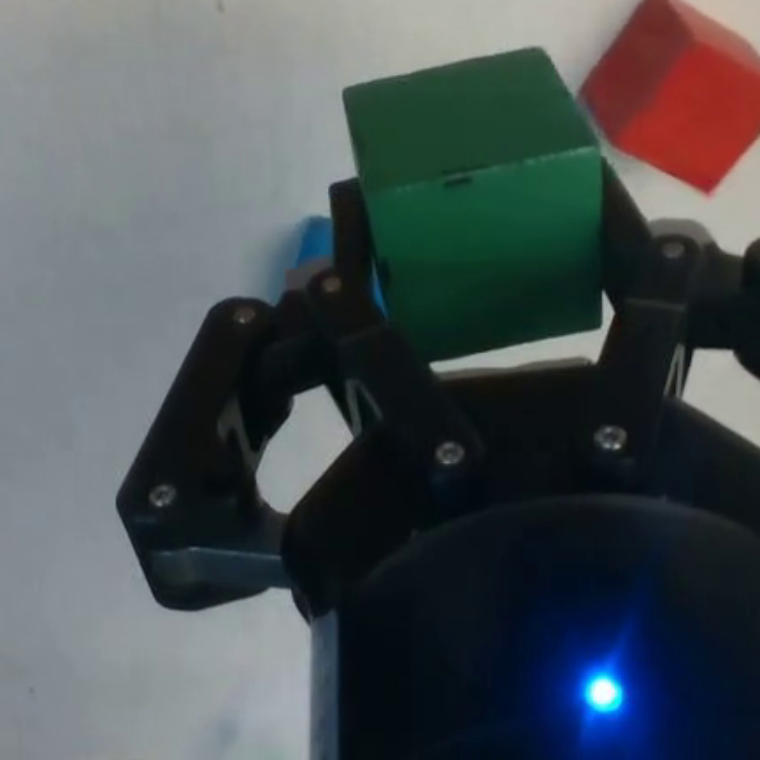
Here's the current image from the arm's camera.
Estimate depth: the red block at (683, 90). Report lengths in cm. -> Approx. 39.4 centimeters.
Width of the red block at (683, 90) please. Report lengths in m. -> Approx. 0.068 meters.
